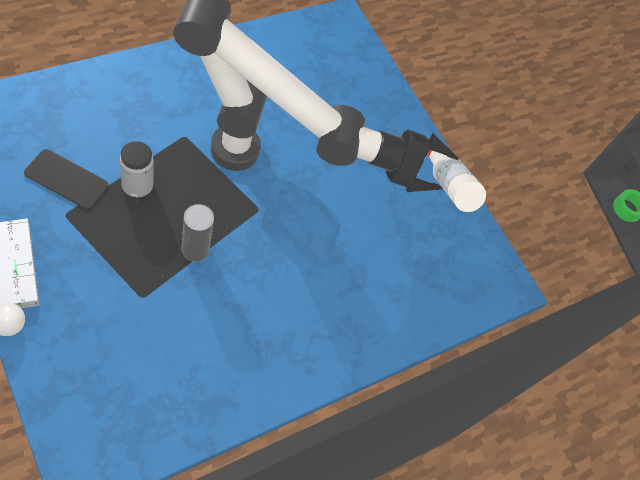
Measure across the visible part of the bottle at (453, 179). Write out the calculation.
Real size ≈ 5.5 cm
Opposite edges: (443, 188), (466, 169)
Size in pixels = √((466 − 443)² + (188 − 169)²) = 30 px
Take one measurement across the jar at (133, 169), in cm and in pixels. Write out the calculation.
Real size ≈ 5.8 cm
Opposite edges: (120, 169), (152, 169)
Size in pixels = 152 − 120 = 32 px
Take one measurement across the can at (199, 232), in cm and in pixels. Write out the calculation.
Real size ≈ 4.9 cm
Opposite edges: (183, 231), (211, 234)
Size in pixels = √((211 − 183)² + (234 − 231)²) = 28 px
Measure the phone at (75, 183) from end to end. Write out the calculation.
Real size ≈ 15.0 cm
Opposite edges: (33, 160), (99, 197)
Size in pixels = √((99 − 33)² + (197 − 160)²) = 76 px
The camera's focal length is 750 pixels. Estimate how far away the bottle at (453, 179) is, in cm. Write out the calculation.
Distance from the camera = focal length × real size ÷ size in pixels = 750 × 5.5 ÷ 30 = 137.5 cm
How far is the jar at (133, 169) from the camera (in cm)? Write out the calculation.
Distance from the camera = focal length × real size ÷ size in pixels = 750 × 5.8 ÷ 32 = 135.9 cm
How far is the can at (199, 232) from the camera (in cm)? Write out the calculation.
Distance from the camera = focal length × real size ÷ size in pixels = 750 × 4.9 ÷ 28 = 131.3 cm
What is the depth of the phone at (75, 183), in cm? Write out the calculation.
Distance from the camera = focal length × real size ÷ size in pixels = 750 × 15.0 ÷ 76 = 148.0 cm
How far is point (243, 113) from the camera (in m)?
1.391
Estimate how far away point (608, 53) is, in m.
3.017
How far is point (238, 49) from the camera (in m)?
1.267
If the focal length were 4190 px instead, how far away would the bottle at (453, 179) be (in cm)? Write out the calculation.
Distance from the camera = focal length × real size ÷ size in pixels = 4190 × 5.5 ÷ 30 = 768.2 cm
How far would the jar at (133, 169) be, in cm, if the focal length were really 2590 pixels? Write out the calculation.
Distance from the camera = focal length × real size ÷ size in pixels = 2590 × 5.8 ÷ 32 = 469.4 cm
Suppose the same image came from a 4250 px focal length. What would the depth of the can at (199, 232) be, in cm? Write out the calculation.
Distance from the camera = focal length × real size ÷ size in pixels = 4250 × 4.9 ÷ 28 = 743.8 cm
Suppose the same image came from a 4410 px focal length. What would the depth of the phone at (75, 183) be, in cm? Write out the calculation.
Distance from the camera = focal length × real size ÷ size in pixels = 4410 × 15.0 ÷ 76 = 870.4 cm
